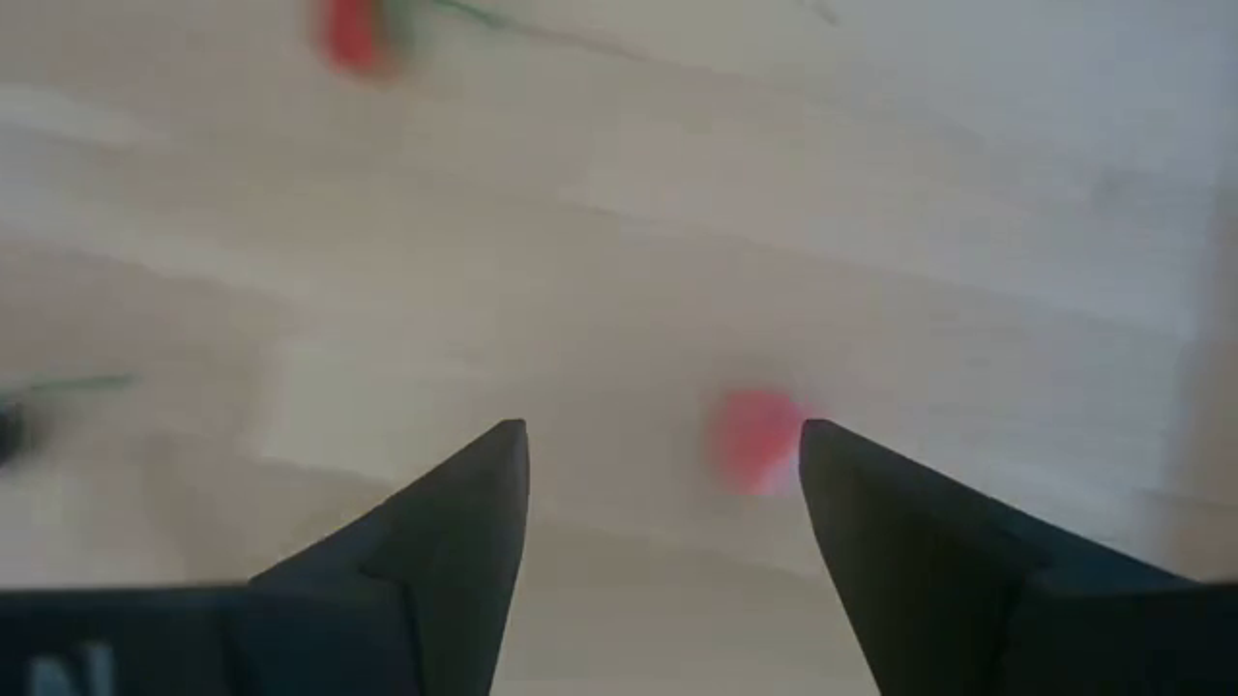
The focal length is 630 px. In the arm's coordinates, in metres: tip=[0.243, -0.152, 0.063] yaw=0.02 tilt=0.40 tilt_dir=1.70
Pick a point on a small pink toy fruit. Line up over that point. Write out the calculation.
Small pink toy fruit: at (753, 435)
Going straight down, the gripper lands at: (666, 420)
Offset right in the image ≈ 0.026 m
Offset up in the image ≈ -0.005 m
Image right, in the arm's axes = (cos(yaw), sin(yaw)) = (cos(0.02), sin(0.02)) = (1.000, 0.020)
Image up, in the arm's axes = (-sin(yaw), cos(yaw)) = (-0.020, 1.000)
Move = offset right × image right + offset up × image up = 0.026 × (1.000, 0.020) + (-0.005) × (-0.020, 1.000) = (0.026, -0.004) m
Goal = tip + move = (0.243, -0.152) + (0.026, -0.004) = (0.269, -0.156) m
Length of the move = √(0.026² + (-0.004)²) = 0.026 m
Lined up already (within 0.02 m)? 0.026 ≥ 0.02, so no
